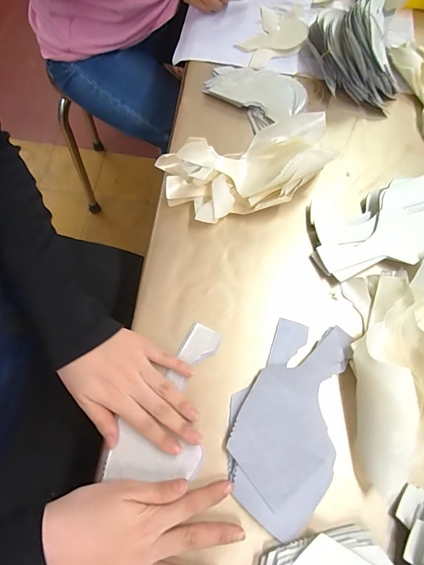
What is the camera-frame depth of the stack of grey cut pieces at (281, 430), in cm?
35.0
